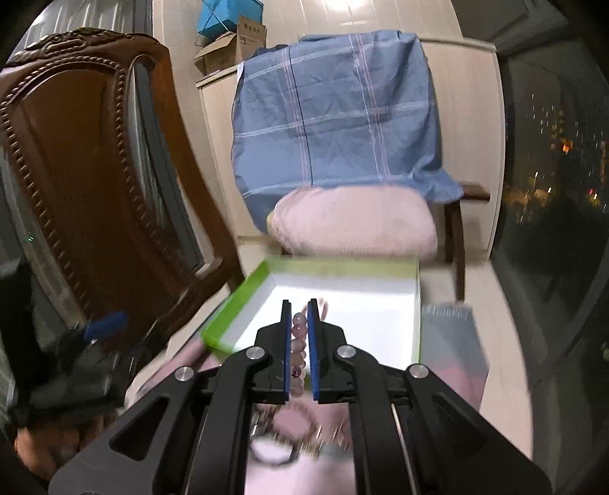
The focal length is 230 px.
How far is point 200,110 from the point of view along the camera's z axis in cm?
115.5

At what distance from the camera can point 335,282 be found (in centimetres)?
41.0

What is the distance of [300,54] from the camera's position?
0.80m

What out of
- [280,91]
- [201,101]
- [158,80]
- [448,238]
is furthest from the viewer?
[201,101]

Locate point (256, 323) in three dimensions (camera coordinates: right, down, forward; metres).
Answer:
(-0.079, 0.134, 0.393)

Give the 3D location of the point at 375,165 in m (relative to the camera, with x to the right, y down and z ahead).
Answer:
(0.327, -0.358, 0.945)

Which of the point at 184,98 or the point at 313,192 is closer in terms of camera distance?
the point at 313,192

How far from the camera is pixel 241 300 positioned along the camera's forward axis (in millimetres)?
375

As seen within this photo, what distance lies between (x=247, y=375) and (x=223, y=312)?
29.1cm

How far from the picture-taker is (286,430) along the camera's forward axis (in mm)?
216

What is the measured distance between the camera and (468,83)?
63.1cm

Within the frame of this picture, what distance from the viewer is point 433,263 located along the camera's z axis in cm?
109.9

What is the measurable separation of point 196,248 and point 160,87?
124.1cm

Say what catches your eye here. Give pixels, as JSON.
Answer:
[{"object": "pink bead bracelet", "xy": [299, 343]}]

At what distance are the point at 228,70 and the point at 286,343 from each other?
1.42m

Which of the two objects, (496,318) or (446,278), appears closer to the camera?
(496,318)

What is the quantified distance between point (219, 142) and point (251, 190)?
0.52 meters

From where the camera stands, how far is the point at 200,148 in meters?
1.23
